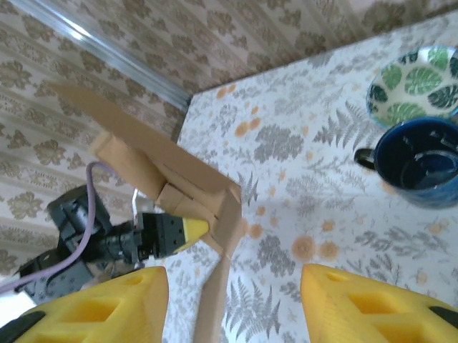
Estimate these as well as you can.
<question>Is the patterned bowl located at [415, 82] left or right of the gripper, and by how much? A rough figure will do.</question>
<answer>Approximately 27 cm right.</answer>
<question>How far must you still advance to be level with the patterned bowl located at [415, 82]? A rough figure will do.</question>
<answer>34 cm along the approach axis.</answer>
<question>How far should the fingers shift up or down, in the wrist frame, to be in line with the patterned bowl located at [415, 82]? A rough figure will do.</question>
<answer>Go 2 cm up.</answer>
